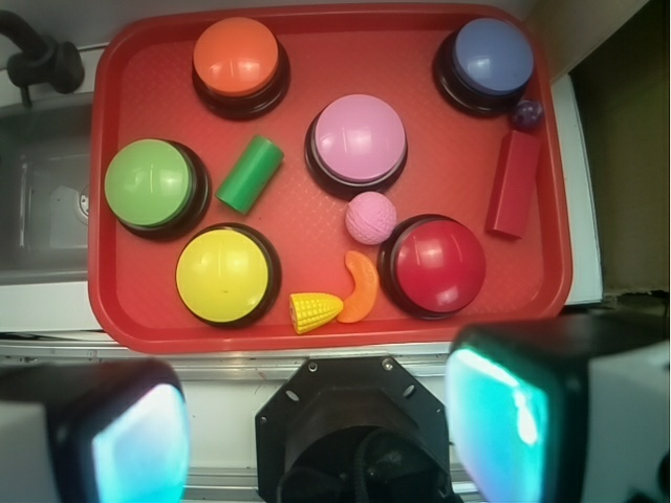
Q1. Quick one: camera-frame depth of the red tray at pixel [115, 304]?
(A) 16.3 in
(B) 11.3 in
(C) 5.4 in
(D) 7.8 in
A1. (B)

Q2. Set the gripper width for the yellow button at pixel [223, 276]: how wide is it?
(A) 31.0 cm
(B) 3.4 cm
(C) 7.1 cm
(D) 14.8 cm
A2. (C)

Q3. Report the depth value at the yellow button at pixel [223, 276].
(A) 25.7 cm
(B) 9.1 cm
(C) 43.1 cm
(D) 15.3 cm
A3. (A)

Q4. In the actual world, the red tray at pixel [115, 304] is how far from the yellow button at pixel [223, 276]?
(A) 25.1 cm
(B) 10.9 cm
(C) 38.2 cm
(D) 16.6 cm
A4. (B)

